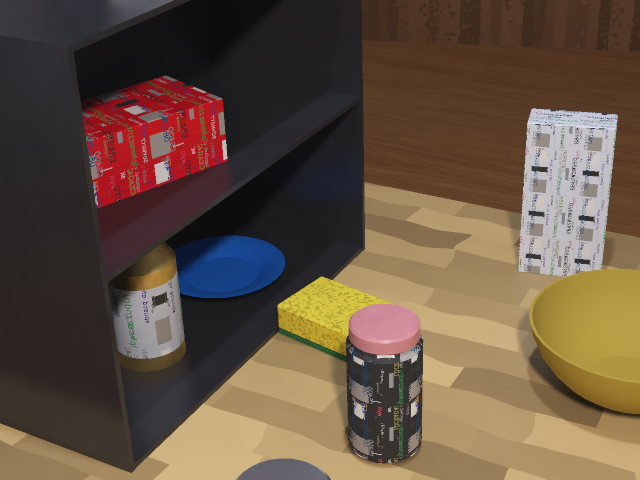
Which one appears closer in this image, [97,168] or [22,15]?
[22,15]

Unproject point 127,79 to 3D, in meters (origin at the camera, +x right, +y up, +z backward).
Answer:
(-0.201, 0.168, -1.104)

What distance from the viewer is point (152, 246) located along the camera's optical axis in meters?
0.867

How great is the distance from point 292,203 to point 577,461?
19.64 inches

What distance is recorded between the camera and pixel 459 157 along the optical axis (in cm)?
304.9

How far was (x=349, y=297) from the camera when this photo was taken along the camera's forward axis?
42.67 inches

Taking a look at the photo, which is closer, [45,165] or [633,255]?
[45,165]

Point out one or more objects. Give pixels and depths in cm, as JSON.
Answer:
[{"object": "jar", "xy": [384, 383], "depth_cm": 86.0}, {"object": "box", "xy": [566, 191], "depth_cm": 112.6}]

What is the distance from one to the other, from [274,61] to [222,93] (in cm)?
7.0

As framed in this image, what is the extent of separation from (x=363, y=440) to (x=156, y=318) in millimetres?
241

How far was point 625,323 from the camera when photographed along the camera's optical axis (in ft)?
3.430

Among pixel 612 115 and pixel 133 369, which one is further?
pixel 612 115

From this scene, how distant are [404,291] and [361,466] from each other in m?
0.294

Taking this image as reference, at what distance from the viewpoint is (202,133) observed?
0.976m

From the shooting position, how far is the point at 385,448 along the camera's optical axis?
891 mm

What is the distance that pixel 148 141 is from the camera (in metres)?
0.938

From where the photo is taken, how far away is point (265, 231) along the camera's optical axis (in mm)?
1282

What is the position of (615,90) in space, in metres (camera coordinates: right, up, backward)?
(0.976, 0.494, -3.486)
